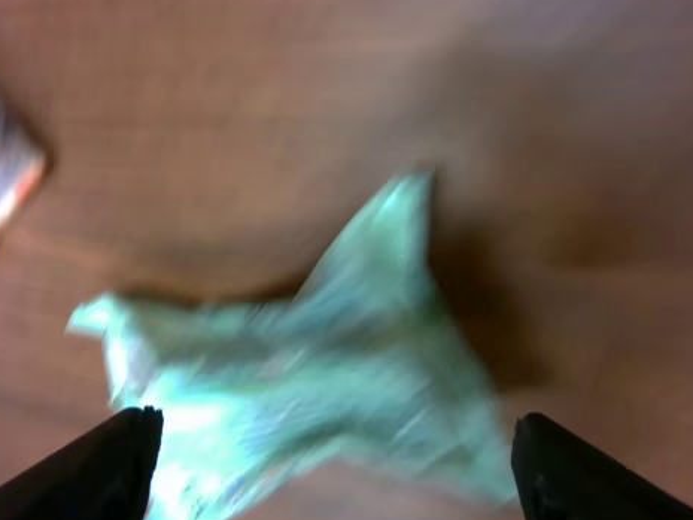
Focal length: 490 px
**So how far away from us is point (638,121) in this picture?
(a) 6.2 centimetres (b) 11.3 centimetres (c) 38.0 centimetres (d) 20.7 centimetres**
b

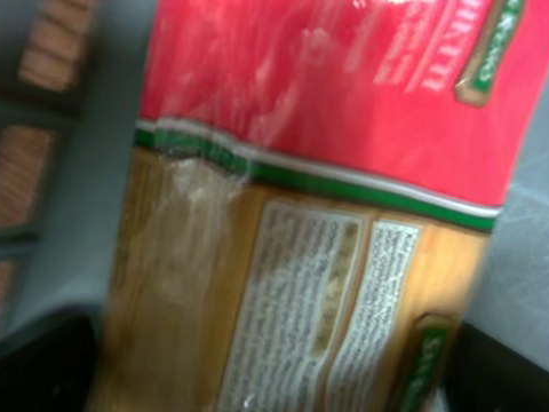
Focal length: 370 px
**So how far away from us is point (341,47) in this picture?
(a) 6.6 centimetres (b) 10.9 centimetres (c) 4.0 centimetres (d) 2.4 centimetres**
a

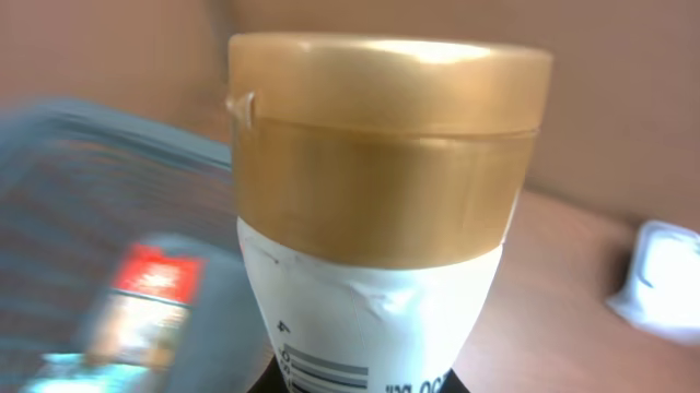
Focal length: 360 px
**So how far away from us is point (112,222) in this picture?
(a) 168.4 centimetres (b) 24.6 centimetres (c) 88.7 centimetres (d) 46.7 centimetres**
d

